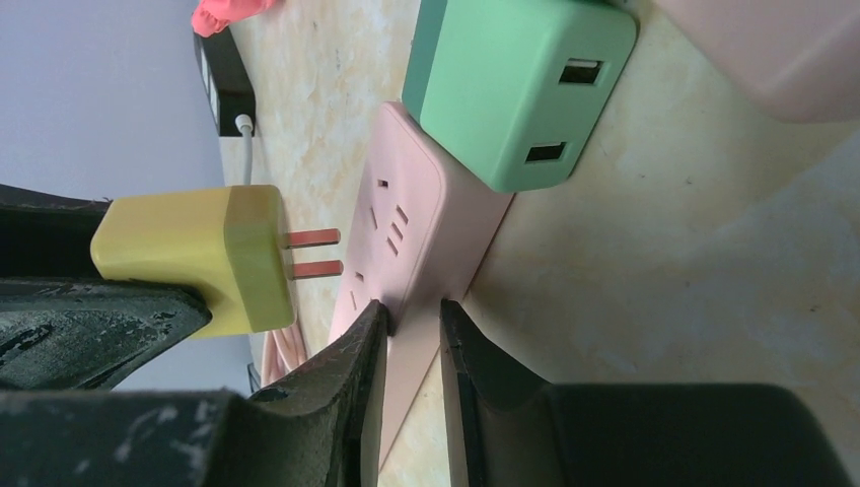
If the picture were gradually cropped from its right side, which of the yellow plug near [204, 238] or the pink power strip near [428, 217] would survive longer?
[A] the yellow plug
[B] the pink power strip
A
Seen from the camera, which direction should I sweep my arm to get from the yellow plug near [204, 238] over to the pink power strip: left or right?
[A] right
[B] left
A
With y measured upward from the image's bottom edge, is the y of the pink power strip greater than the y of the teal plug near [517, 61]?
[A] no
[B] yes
A
